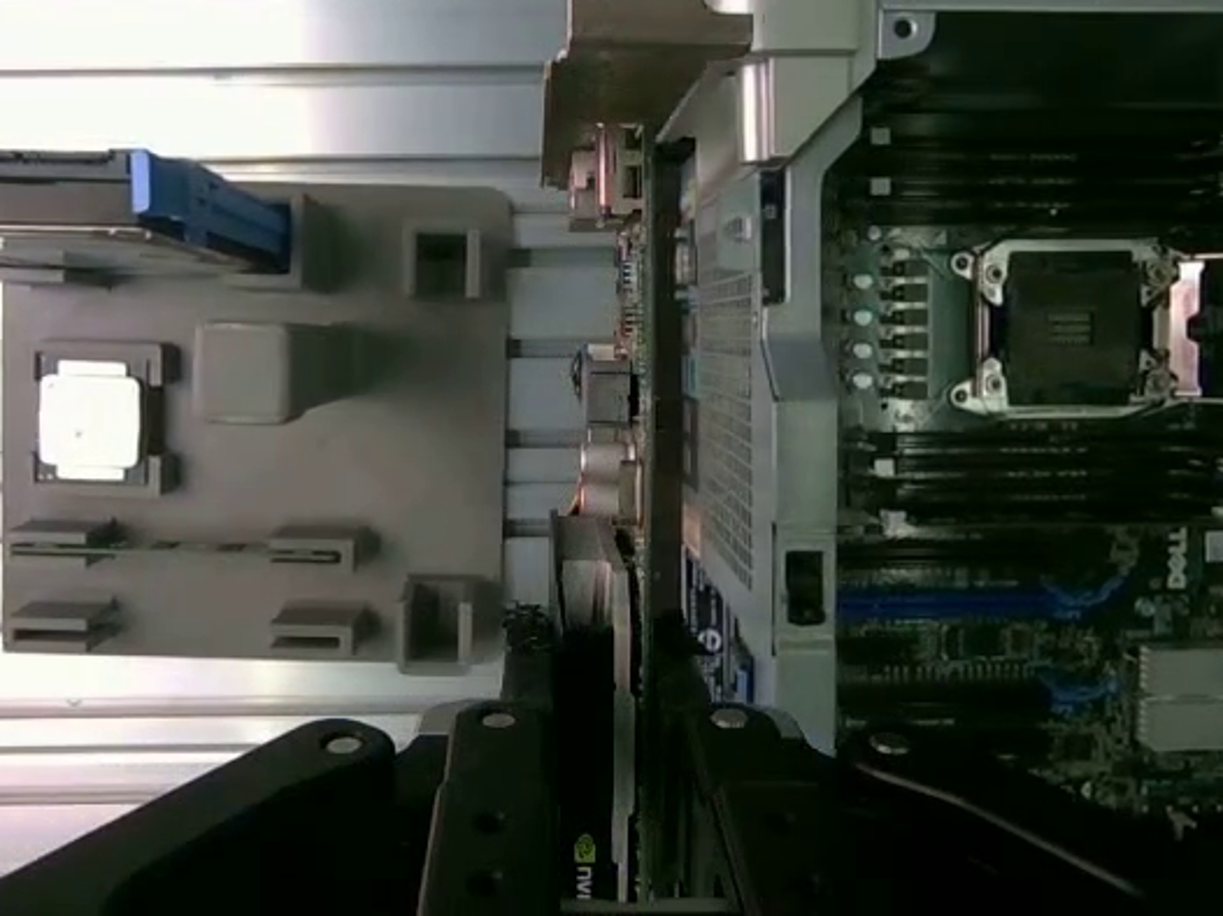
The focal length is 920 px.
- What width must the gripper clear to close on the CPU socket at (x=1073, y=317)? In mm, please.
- Roughly 82 mm.
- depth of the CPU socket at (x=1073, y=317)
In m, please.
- I'd estimate 0.385 m.
